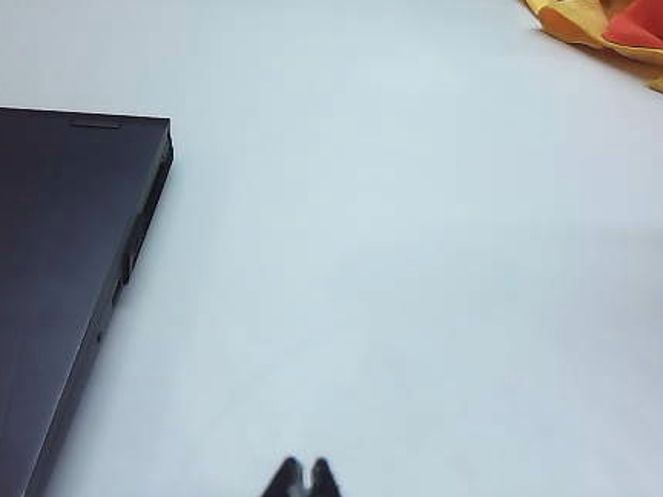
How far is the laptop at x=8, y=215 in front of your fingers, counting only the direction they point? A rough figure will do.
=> 18 cm more.
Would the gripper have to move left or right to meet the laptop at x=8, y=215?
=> Should be left.
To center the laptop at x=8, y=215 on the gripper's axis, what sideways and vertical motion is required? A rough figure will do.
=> It's 15 cm to the left and 8 cm down.
